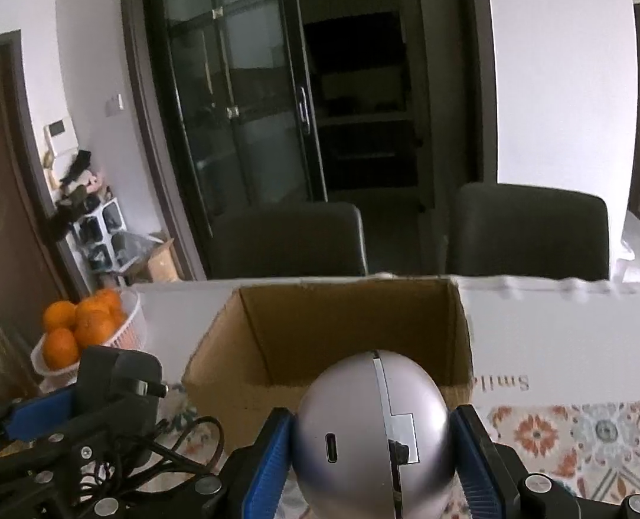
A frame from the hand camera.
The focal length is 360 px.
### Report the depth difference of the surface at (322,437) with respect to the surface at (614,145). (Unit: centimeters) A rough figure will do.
about -94 centimetres

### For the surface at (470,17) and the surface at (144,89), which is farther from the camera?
the surface at (144,89)

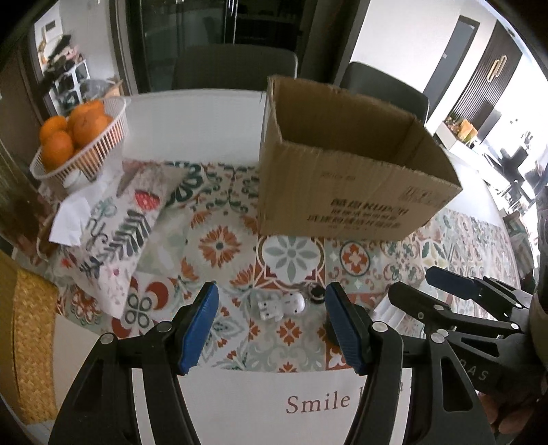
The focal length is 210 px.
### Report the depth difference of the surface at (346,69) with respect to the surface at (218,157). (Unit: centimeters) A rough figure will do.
about 21 centimetres

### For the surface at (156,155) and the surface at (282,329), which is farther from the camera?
the surface at (156,155)

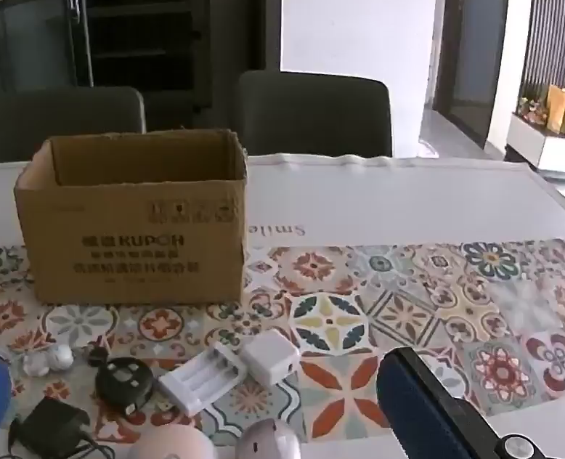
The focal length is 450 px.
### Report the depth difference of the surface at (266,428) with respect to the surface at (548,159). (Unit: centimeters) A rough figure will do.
about -202 centimetres

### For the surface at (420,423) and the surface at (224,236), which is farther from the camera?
the surface at (224,236)

